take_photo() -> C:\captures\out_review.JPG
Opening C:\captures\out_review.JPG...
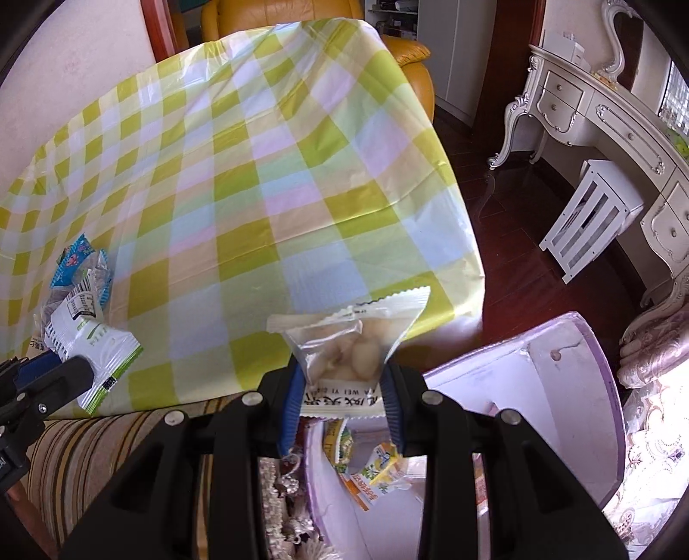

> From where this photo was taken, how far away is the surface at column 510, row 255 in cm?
Roughly 93.9 cm.
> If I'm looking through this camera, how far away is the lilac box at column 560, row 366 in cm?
Its depth is about 24.2 cm.
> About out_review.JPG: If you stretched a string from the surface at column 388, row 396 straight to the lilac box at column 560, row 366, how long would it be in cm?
It's about 30.7 cm.
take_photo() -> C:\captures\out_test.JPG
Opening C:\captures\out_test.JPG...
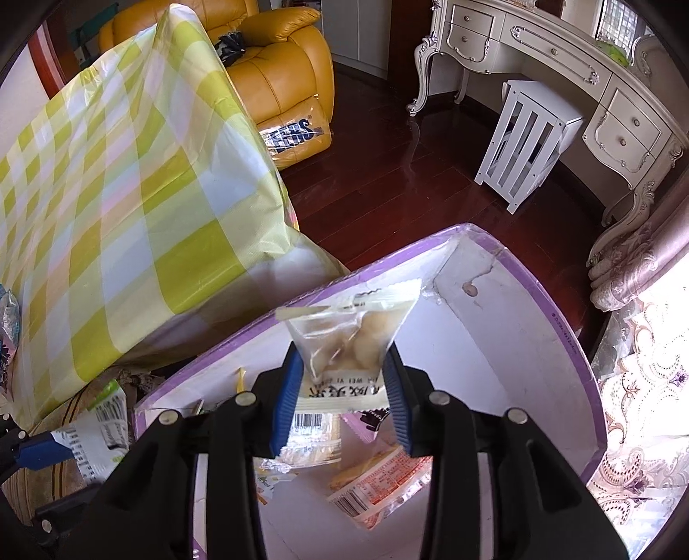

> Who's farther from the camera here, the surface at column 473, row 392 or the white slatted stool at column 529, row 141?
The white slatted stool at column 529, row 141 lies farther out.
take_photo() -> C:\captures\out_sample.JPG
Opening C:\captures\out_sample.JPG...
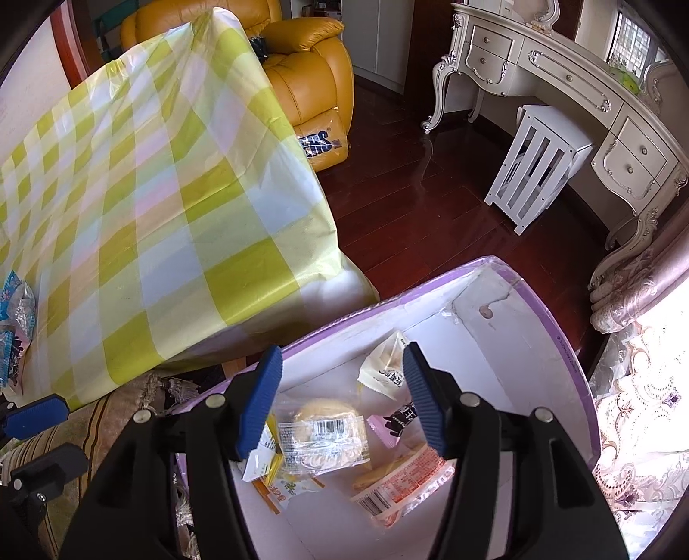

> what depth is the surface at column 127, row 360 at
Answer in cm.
About 14.1 cm.
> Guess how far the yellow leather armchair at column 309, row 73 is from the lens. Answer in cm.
It's about 70.5 cm away.
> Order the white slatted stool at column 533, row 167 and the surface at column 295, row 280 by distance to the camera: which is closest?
The surface at column 295, row 280 sits closer.
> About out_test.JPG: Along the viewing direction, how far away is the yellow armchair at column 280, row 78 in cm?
67.2 cm from the camera.
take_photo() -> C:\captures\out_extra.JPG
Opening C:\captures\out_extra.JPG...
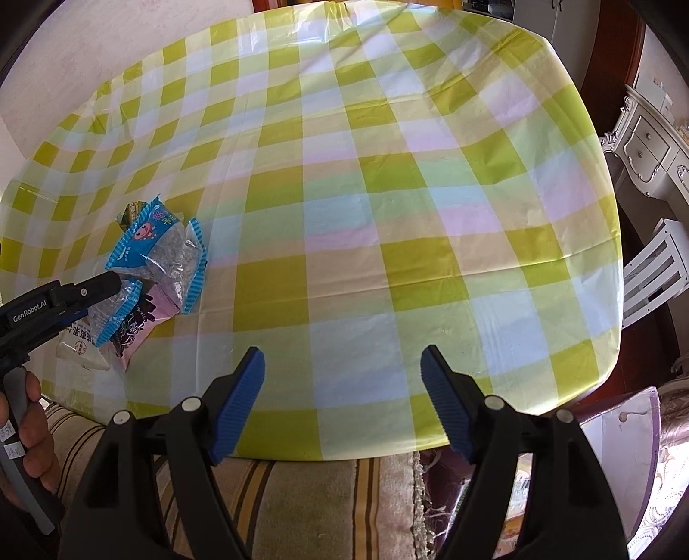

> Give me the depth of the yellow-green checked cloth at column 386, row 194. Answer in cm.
It's about 22.2 cm away.
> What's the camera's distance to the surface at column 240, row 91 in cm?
It's roughly 33.4 cm from the lens.
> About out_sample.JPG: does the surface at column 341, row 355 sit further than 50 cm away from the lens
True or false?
False.
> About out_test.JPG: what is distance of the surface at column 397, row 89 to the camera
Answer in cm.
Maybe 123.4 cm.
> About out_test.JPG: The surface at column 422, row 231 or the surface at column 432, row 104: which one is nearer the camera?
Looks like the surface at column 422, row 231.
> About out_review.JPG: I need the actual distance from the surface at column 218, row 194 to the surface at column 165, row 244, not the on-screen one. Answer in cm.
Approximately 8.3 cm.
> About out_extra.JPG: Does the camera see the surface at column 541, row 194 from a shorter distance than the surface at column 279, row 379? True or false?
False.
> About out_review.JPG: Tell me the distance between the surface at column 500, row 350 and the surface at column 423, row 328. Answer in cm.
10.3 cm
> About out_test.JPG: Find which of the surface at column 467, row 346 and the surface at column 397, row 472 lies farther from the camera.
The surface at column 467, row 346 is further.
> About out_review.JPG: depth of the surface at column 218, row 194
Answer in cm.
Around 26.8 cm.
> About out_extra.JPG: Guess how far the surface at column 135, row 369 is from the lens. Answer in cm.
16.4 cm.
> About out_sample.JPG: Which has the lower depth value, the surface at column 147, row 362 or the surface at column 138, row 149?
Should be the surface at column 147, row 362.
